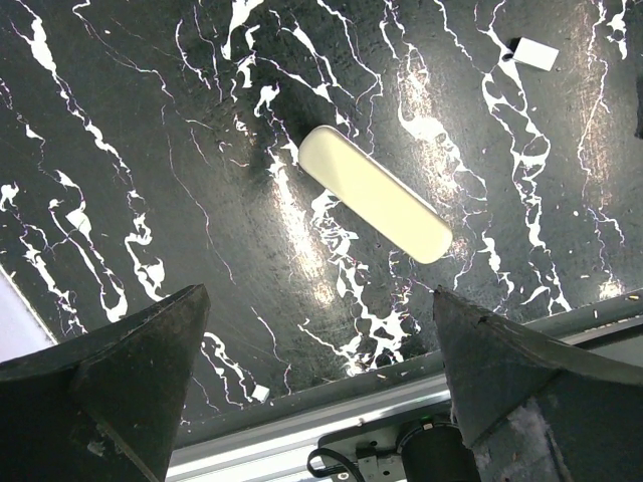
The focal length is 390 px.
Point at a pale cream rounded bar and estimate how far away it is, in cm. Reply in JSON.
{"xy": [374, 194], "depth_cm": 22.3}
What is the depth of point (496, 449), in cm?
9.6
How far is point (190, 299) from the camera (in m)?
0.13
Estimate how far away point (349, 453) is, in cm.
35.5
